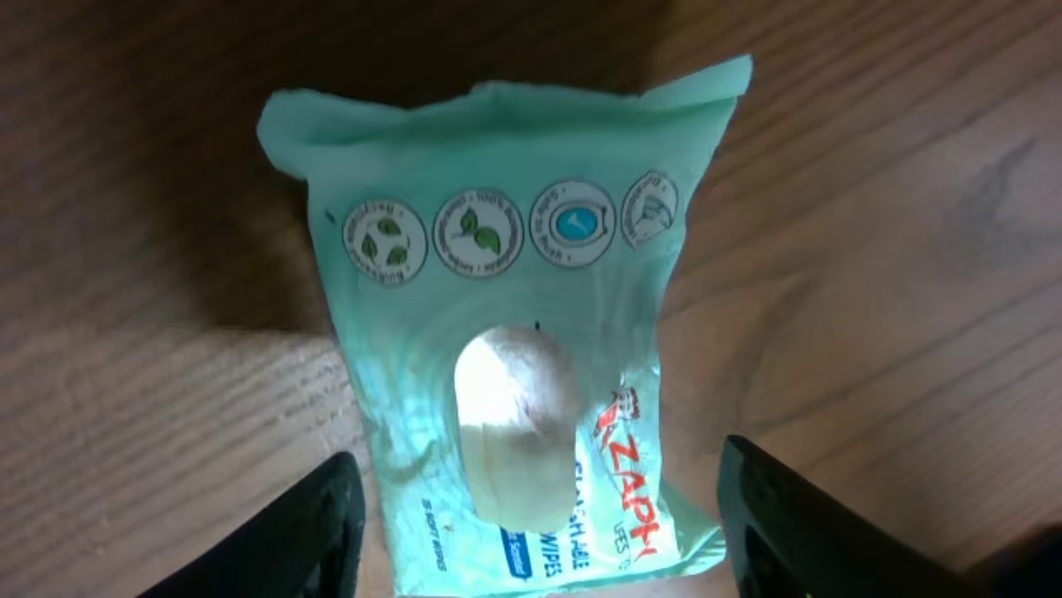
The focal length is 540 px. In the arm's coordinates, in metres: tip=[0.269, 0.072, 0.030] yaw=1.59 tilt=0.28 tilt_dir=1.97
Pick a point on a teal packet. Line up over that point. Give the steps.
Teal packet: pixel (500, 198)
Spot straight below the gripper: (512, 462)
Offset right in the picture ≈ -0.002 m
Offset up in the picture ≈ 0.050 m
Picture right, in the arm's axes = (cos(yaw), sin(yaw)) = (cos(1.59), sin(1.59)) = (-0.019, 1.000)
Picture up, in the arm's axes = (-sin(yaw), cos(yaw)) = (-1.000, -0.019)
Move = offset right * picture right + offset up * picture up = -0.002 * (-0.019, 1.000) + 0.050 * (-1.000, -0.019) = (-0.050, -0.003) m
Target = tip + move = (0.269, 0.072) + (-0.050, -0.003) = (0.219, 0.069) m
Length of the move = sqrt((-0.050)^2 + (-0.003)^2) = 0.050 m
Lined up before the move (within 0.02 m)? 0.050 >= 0.02, so no
